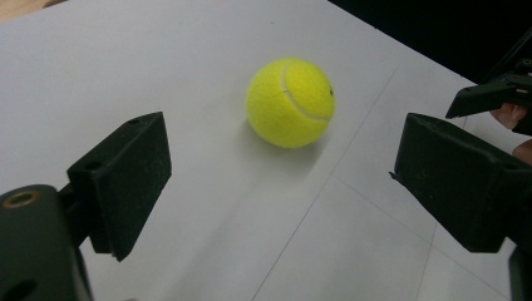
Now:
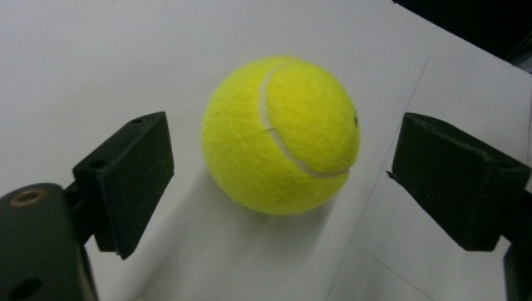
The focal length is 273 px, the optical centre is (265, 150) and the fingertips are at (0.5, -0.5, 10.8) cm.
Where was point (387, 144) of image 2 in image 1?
[359, 120]
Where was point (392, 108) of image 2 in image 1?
[365, 99]
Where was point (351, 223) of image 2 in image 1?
[333, 164]
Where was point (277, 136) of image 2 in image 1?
[288, 94]
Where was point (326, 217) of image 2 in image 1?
[317, 158]
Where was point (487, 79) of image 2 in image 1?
[440, 84]
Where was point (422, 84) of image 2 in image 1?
[389, 85]
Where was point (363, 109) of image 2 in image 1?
[345, 99]
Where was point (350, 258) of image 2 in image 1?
[331, 183]
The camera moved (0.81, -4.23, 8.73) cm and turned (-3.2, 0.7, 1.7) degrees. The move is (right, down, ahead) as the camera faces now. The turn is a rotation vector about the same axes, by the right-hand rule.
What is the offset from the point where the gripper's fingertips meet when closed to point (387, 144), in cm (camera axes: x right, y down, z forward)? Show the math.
Same point in image 1: (359, 120)
Lens distortion: small
Without the rotation = (359, 120) rotated by (3.2, -0.7, -1.7) degrees = (355, 102)
Parallax in y = 102 - 144 = -42 px
Pixels from centre = 102 - 150 = -48 px
Depth = (focal length * move down - pixels from centre * move ahead) / parallax = (273 * (-4.23) - (-48) * 8.73) / (-42) = (-1154.79 - (-419.04)) / (-42) = -735.75 / (-42) = 17.5 cm
Right of the camera = (x - centre x) * depth / focal length = (387 - 265) * 17.5 / 273 = 7.8 cm
Down from the camera = (y - centre y) * depth / focal length = (144 - 150) * 17.5 / 273 = -0.4 cm
From the fingertips = (right, down, depth) - fingertips = (7.8, -0.4, 17.5) - (0.5, -0.5, 10.8) = (7.3, 0.1, 6.7) cm
Would closing now pinch that exact spot? no
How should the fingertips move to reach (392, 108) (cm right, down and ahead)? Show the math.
Same point in image 1: (365, 99)
Lens distortion: small
Without the rotation = (365, 99) rotated by (3.2, -0.7, -1.7) degrees = (361, 80)
Parallax in x = 361 - 392 = -31 px
Pixels from centre = 361 - 265 = 96 px
Depth = (focal length * move right - pixels from centre * move ahead) / parallax = (273 * 0.81 - 96 * 8.73) / (-31) = (221.13 - 838.08) / (-31) = -616.95 / (-31) = 19.9 cm
Right of the camera = (x - centre x) * depth / focal length = (392 - 265) * 19.9 / 273 = 9.3 cm
Down from the camera = (y - centre y) * depth / focal length = (108 - 150) * 19.9 / 273 = -3.1 cm
From the fingertips = (right, down, depth) - fingertips = (9.3, -3.1, 19.9) - (0.5, -0.5, 10.8) = (8.8, -2.6, 9.1) cm
Would closing now pinch that exact spot? no
